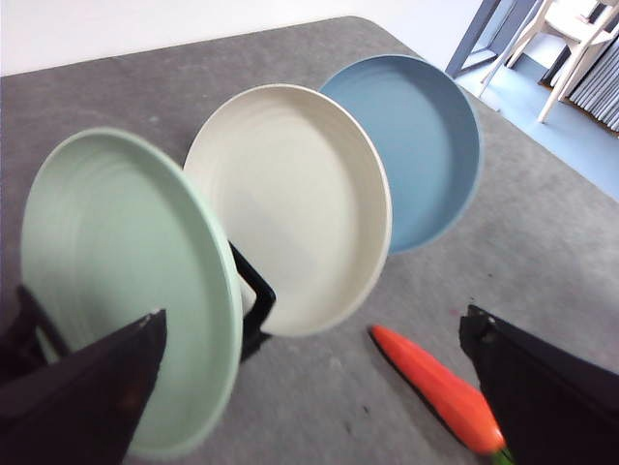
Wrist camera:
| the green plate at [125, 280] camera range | 305 millimeters. |
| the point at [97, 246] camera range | 312 millimeters. |
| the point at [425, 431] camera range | 390 millimeters. |
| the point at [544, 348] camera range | 103 millimeters. |
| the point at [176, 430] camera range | 264 millimeters. |
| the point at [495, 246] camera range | 580 millimeters. |
